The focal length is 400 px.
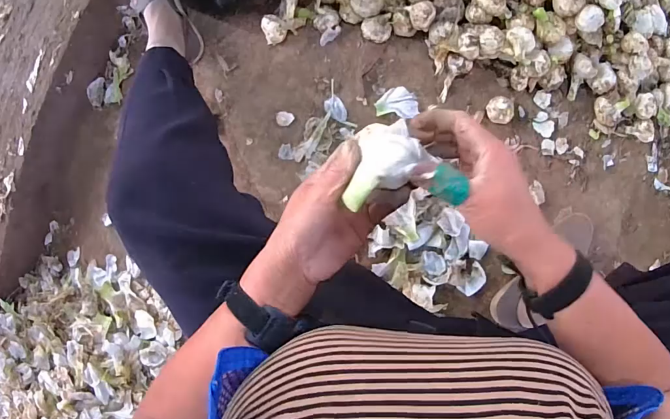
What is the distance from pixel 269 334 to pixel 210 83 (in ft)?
1.71

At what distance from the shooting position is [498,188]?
0.898ft

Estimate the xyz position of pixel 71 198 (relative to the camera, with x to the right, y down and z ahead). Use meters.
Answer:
(-0.580, -0.015, 0.744)

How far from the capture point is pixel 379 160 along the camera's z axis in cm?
31.0

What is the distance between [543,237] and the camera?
10.60 inches

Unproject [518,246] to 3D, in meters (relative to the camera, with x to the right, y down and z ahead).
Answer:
(0.134, 0.029, 0.273)

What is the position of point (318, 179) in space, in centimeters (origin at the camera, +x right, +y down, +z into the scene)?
(-1.3, -2.3, 31.5)

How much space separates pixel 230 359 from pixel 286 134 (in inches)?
17.88

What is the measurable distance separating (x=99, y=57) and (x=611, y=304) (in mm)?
908

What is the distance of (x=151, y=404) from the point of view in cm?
29.9

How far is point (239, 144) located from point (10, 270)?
649mm

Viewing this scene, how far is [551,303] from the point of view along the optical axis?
0.891ft

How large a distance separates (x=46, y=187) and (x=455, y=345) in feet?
2.79

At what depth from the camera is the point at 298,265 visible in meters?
0.32

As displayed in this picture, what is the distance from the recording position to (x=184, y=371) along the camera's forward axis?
0.999ft

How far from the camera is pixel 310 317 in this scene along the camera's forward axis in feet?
1.14

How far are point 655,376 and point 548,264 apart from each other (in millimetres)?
146

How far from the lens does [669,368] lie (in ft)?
0.75
